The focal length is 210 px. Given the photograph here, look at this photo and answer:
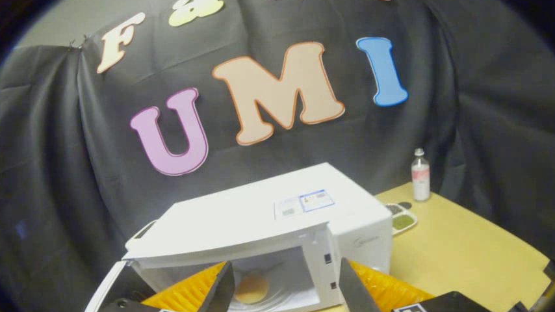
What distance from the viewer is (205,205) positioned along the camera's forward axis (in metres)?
0.398

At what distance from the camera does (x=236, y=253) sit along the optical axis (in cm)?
23.7

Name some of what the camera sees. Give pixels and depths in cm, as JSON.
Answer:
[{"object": "small bottle", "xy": [419, 177], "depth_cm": 54.8}, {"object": "white microwave", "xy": [262, 225], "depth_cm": 26.6}]

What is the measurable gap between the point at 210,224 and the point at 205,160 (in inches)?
15.20

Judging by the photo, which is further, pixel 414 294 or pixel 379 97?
pixel 379 97

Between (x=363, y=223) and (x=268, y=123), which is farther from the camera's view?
(x=268, y=123)

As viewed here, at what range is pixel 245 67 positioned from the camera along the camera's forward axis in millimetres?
597

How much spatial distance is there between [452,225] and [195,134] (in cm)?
83.6

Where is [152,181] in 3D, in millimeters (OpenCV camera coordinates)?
(-465, 95, 665)

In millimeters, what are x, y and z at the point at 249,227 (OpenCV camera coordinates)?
(-39, 111, 267)

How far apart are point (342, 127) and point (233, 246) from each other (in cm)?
55.4

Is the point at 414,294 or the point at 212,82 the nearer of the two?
the point at 414,294

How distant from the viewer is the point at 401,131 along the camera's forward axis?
2.201ft

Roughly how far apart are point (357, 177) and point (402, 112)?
331 mm

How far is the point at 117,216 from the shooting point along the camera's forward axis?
0.681 meters

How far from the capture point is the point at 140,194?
26.49 inches

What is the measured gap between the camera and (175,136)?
637 millimetres

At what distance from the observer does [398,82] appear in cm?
63.1
